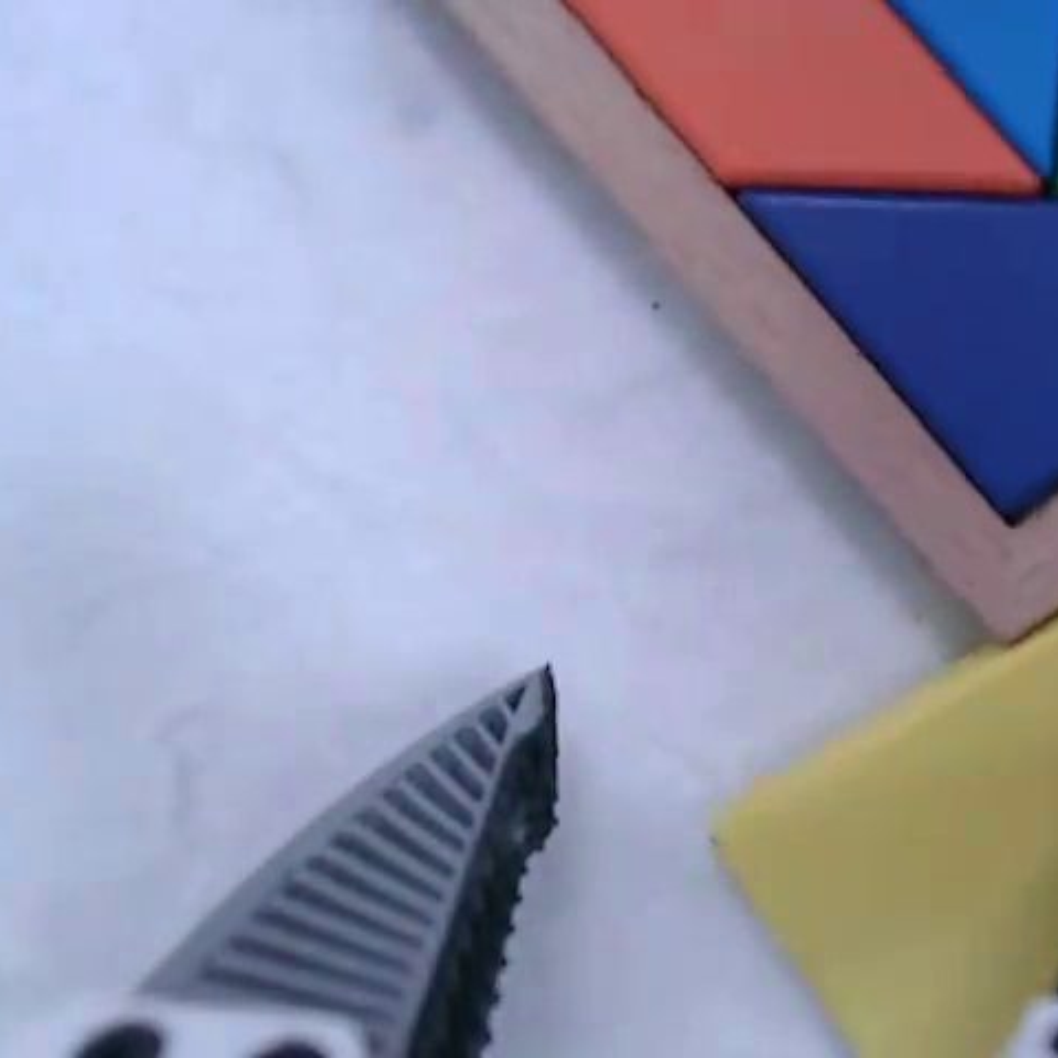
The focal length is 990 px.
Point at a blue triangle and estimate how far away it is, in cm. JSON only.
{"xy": [1037, 325], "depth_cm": 11.3}
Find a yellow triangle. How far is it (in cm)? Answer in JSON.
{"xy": [918, 865], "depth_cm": 12.7}
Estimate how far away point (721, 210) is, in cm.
11.8
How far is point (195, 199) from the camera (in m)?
0.136
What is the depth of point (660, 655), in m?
0.133
